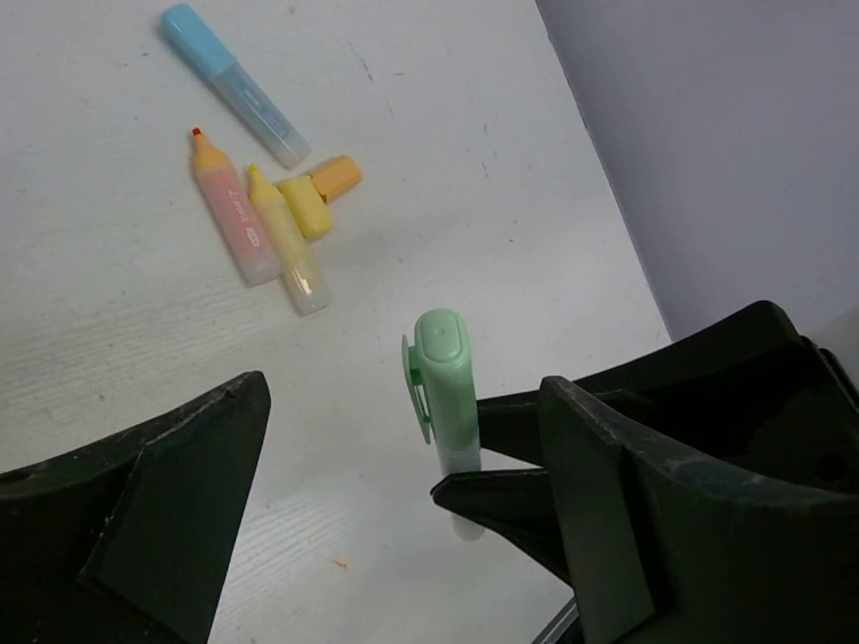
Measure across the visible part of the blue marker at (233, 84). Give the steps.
Actual span ≈ 2.2 cm
Opposite edges: (221, 96), (246, 74)
Apparent span = √((246 - 221)² + (96 - 74)²) = 33 px
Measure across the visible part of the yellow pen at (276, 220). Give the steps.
Actual span ≈ 10.3 cm
Opposite edges: (251, 165), (317, 309)
Apparent span = √((317 - 251)² + (309 - 165)²) = 158 px
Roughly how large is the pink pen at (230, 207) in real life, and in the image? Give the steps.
Actual span ≈ 10.4 cm
Opposite edges: (193, 129), (266, 280)
Apparent span = √((266 - 193)² + (280 - 129)²) = 168 px
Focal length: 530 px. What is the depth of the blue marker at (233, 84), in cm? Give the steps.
Depth = focal length · actual span / apparent span = 530 · 2.2 / 33 = 35.3 cm
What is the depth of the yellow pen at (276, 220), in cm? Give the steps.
Depth = focal length · actual span / apparent span = 530 · 10.3 / 158 = 34.6 cm
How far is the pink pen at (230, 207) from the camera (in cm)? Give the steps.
Depth = focal length · actual span / apparent span = 530 · 10.4 / 168 = 32.8 cm
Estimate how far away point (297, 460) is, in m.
0.329
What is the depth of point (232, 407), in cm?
12.5
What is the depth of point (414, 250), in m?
0.416
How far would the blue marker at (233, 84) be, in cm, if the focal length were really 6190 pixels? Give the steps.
Depth = focal length · actual span / apparent span = 6190 · 2.2 / 33 = 412.7 cm
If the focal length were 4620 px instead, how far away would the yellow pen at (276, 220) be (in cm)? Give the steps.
Depth = focal length · actual span / apparent span = 4620 · 10.3 / 158 = 301.2 cm
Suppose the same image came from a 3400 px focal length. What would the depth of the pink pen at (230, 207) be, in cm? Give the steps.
Depth = focal length · actual span / apparent span = 3400 · 10.4 / 168 = 210.5 cm
